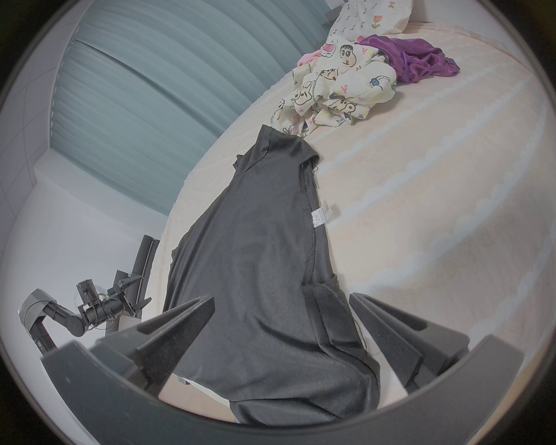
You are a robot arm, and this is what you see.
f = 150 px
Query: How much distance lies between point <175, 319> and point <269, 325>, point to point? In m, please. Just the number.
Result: 0.120
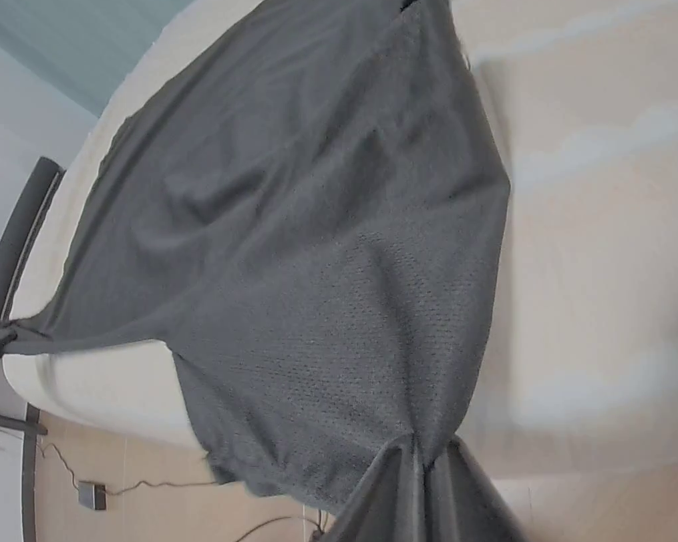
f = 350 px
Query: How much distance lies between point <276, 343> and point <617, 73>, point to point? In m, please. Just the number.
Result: 0.174
